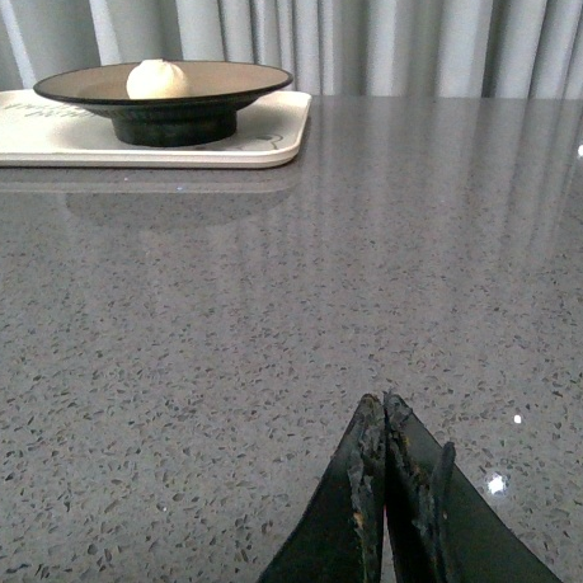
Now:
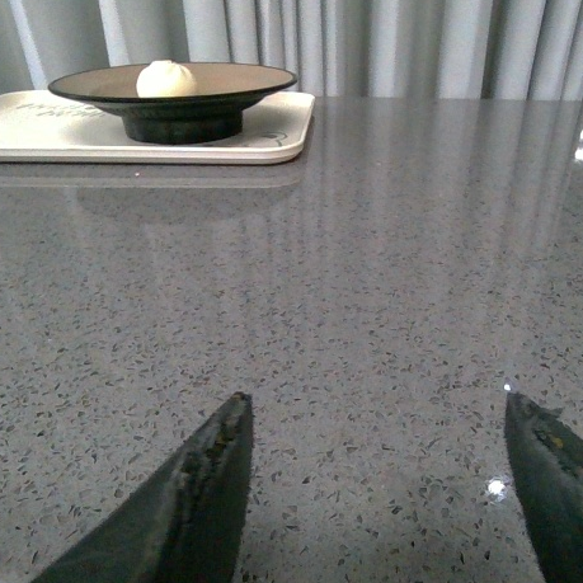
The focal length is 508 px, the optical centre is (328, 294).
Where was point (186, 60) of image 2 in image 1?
[178, 58]
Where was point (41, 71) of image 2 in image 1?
[30, 70]
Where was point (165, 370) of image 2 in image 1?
[149, 401]
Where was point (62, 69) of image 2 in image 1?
[52, 68]
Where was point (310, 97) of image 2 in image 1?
[306, 96]
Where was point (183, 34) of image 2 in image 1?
[176, 32]
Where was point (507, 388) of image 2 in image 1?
[517, 420]
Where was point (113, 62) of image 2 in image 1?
[104, 61]
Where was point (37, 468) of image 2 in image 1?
[3, 518]
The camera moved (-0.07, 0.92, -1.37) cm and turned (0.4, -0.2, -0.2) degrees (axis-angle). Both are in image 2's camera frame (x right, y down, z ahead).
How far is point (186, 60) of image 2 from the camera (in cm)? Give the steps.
In image 1: (178, 58)
Lens distortion: small
With the camera's turn undone = (178, 58) rotated by (-0.4, 0.2, 0.2) degrees = (181, 62)
Disparity in x = 181 − 186 = -5 px, too small to triangulate
Depth ≈ 69.8 cm
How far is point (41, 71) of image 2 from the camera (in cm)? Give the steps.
In image 1: (30, 70)
Lens distortion: small
With the camera's turn undone = (30, 70) rotated by (-0.4, 0.2, 0.2) degrees = (34, 74)
Disparity in x = 34 − 41 = -7 px, too small to triangulate
Depth ≈ 68.6 cm
